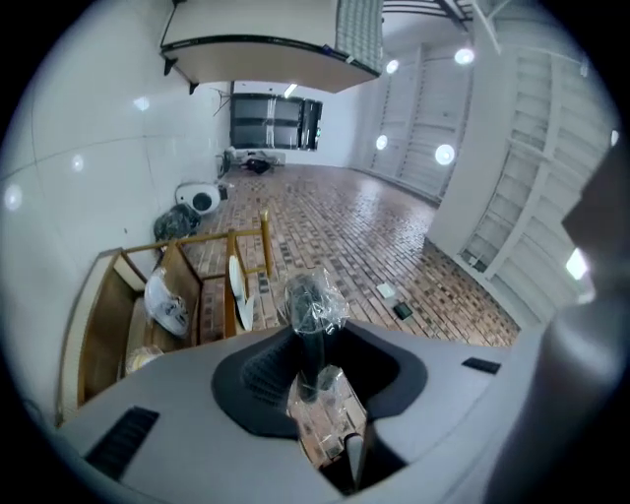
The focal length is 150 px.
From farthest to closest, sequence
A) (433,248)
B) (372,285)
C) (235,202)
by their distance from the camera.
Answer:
(235,202)
(433,248)
(372,285)

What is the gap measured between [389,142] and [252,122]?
512.1cm

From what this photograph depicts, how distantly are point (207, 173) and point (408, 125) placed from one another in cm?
607.3

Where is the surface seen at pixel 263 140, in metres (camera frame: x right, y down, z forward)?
(-1.838, -3.760, 4.337)

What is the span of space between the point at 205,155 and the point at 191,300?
2485 mm

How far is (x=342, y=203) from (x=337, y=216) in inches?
18.28

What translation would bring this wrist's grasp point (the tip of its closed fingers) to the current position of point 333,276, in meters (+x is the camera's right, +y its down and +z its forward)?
(0.095, 0.116, 0.789)

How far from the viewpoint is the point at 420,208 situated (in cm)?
254.7

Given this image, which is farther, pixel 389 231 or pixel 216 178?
pixel 216 178

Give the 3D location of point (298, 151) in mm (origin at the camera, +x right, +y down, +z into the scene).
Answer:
(-646, -3582, 4879)

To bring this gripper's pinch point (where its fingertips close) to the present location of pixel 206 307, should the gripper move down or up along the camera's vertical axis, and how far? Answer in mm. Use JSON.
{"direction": "down", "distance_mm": 239}

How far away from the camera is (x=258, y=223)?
1295 millimetres

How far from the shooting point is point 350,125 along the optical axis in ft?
15.68

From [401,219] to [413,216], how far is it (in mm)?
420

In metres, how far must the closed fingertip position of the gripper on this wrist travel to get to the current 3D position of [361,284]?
0.82

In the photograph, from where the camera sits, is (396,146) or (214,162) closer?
(214,162)

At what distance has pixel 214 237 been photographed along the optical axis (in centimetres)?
47.6

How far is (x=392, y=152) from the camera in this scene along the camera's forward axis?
4841 millimetres

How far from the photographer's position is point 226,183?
2272 millimetres

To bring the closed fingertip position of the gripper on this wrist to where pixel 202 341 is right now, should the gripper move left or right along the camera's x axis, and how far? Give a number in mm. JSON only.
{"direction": "left", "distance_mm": 491}

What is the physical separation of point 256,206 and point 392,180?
506.9cm

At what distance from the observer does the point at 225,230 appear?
1.15 meters

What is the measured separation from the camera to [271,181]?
2.56 meters

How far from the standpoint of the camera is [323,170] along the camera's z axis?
4245 millimetres

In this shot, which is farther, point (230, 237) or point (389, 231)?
point (389, 231)

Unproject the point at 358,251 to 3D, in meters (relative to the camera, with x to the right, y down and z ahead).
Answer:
(0.332, 0.024, 1.139)

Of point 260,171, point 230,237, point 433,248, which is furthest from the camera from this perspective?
point 260,171
